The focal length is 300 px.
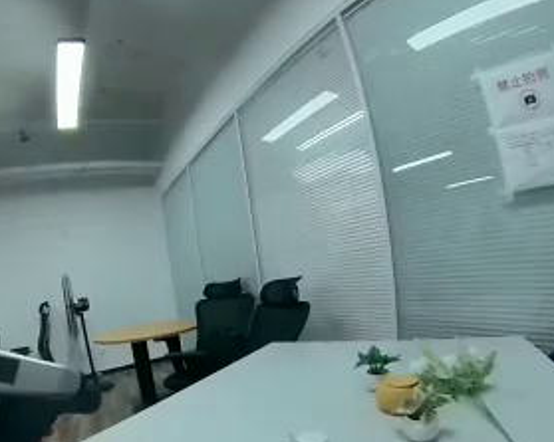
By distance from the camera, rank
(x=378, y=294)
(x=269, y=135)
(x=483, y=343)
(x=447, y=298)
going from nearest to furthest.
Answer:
(x=483, y=343), (x=447, y=298), (x=378, y=294), (x=269, y=135)

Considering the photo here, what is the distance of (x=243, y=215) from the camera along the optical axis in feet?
8.077

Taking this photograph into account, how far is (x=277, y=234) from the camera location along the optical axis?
2108mm

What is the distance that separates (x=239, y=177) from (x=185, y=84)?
158.2cm

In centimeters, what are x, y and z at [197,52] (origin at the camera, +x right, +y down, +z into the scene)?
(-74.9, -175.2, 302.1)

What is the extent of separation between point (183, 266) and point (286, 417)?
11.021 feet

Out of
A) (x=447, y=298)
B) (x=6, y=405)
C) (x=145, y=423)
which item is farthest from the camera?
(x=447, y=298)

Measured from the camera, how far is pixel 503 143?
1021 millimetres

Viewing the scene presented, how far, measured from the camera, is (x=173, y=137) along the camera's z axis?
3.669 meters

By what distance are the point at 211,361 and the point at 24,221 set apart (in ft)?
10.632

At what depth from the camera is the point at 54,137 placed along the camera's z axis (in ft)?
10.993

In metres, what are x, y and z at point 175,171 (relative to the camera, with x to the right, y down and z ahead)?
(-1.210, -0.643, 3.669)

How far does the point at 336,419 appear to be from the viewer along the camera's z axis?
49.7 centimetres

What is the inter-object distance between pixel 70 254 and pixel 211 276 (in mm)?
2046

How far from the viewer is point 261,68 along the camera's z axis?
2227 millimetres

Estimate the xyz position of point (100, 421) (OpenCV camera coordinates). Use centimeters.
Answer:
(-159.8, 170.4, 198.5)

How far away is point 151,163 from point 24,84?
1860mm

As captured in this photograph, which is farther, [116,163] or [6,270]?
[116,163]

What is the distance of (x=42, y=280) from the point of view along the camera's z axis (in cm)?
308.2

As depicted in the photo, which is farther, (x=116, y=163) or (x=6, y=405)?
(x=116, y=163)

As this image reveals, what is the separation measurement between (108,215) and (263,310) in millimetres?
3147

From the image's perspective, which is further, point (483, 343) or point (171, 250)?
point (171, 250)

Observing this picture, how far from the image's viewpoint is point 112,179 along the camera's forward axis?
160.22 inches
